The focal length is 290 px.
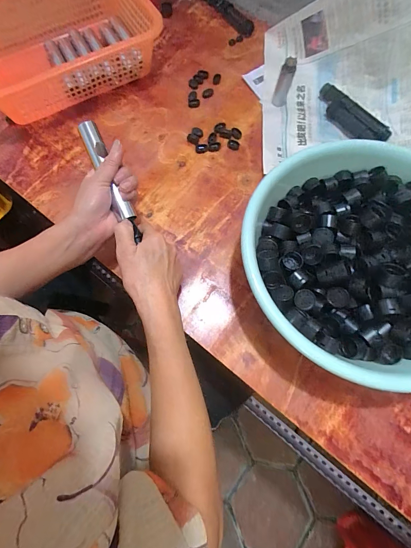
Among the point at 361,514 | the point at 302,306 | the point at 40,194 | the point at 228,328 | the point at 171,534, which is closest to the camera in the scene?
the point at 171,534

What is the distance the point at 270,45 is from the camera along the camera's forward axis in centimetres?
57.0

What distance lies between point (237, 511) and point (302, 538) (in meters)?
0.186

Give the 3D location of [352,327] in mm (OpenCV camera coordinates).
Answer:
(178, 64, 374)

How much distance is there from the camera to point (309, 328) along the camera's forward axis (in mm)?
356

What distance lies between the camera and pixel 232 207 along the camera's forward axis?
46.5cm

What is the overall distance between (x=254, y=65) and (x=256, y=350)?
53.7cm

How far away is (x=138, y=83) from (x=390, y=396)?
0.655 meters

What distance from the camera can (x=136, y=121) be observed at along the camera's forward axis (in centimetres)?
51.1

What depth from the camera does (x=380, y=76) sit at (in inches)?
19.28

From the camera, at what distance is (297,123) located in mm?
519

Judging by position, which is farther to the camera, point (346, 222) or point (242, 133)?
point (242, 133)

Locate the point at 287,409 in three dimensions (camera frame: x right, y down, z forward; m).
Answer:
(0.101, 0.170, 0.383)

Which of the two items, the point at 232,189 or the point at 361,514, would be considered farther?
the point at 361,514

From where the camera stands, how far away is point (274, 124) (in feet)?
1.697

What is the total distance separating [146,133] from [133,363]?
0.396 m

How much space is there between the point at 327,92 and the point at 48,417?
631 millimetres

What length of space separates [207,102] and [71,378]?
511 mm

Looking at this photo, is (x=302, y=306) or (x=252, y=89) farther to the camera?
(x=252, y=89)

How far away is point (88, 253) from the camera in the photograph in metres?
0.351

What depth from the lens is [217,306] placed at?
16.47 inches

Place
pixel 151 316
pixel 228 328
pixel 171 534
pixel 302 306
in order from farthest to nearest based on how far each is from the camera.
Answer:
1. pixel 228 328
2. pixel 302 306
3. pixel 151 316
4. pixel 171 534

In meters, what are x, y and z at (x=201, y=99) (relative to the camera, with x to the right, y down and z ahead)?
(-0.009, -0.327, 0.531)
